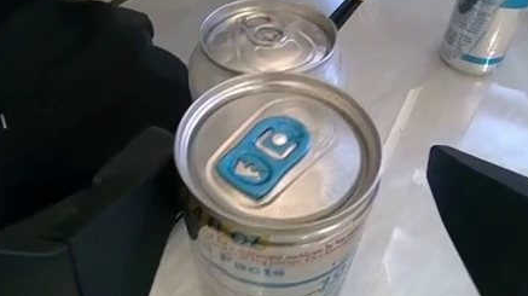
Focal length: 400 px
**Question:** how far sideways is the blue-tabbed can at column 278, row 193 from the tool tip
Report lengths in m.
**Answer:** 0.009 left

